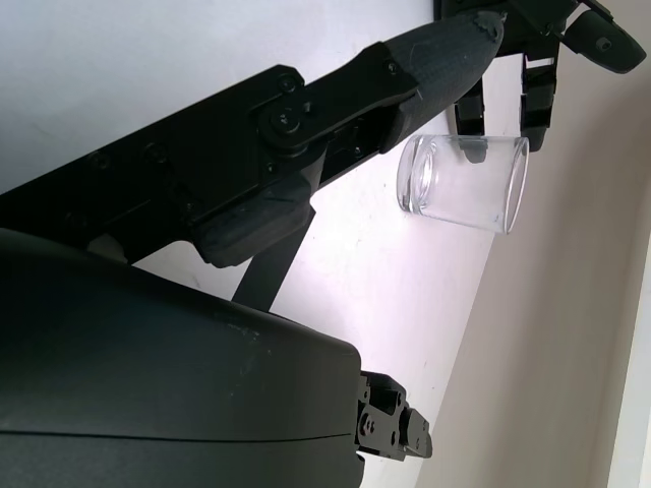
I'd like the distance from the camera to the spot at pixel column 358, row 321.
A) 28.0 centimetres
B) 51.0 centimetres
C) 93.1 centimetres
A
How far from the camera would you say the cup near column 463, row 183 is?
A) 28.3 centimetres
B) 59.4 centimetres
A
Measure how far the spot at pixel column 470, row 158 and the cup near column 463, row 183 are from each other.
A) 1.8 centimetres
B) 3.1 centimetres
A
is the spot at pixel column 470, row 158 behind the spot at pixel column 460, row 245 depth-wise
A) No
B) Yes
A
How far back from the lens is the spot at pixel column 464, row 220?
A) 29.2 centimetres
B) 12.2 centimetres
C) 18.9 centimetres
A
